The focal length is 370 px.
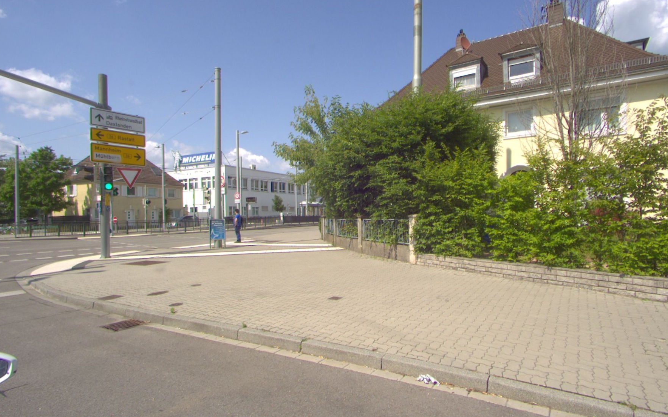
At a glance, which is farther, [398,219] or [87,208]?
[87,208]

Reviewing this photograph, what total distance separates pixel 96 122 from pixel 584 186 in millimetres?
14513

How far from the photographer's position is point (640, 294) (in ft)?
17.5

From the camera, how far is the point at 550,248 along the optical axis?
664cm

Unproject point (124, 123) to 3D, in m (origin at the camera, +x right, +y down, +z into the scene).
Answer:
(-7.61, -2.96, 13.83)

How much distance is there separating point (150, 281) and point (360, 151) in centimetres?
645

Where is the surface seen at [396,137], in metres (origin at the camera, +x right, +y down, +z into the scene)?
(1.70, -1.85, 10.04)

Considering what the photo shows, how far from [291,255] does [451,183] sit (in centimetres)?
627

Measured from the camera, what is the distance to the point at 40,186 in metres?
40.4

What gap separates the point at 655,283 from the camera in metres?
5.17

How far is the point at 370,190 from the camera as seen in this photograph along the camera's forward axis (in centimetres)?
1236

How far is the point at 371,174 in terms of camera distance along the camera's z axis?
36.0 feet

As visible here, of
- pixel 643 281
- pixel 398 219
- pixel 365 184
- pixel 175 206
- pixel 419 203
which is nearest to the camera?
pixel 643 281

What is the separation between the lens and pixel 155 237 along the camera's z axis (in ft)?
77.1

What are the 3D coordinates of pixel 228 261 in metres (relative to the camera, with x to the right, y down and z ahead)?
(-3.22, 1.56, 11.46)

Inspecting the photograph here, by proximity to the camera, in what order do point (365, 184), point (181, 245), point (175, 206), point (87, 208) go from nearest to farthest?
point (365, 184), point (181, 245), point (87, 208), point (175, 206)

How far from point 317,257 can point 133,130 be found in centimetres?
843

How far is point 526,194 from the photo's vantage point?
6.94 metres

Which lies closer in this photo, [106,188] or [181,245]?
[181,245]

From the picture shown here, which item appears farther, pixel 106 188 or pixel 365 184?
pixel 106 188

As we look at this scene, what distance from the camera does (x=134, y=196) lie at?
50546 millimetres

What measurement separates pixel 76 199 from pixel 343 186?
47.5 meters

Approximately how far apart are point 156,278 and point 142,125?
792cm
